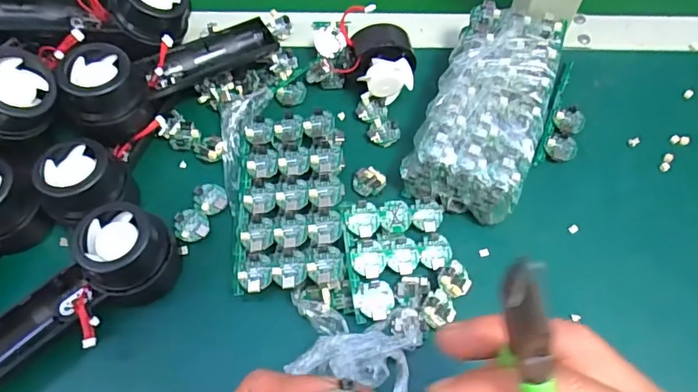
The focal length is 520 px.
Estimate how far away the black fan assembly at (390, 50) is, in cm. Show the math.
Edges: (385, 23), (385, 105)
True size: about 6.6 cm
Apparent size = 105 - 23 = 82 px
Distance from the camera = focal length * true size / apparent size = 520 * 6.6 / 82 = 41.9 cm
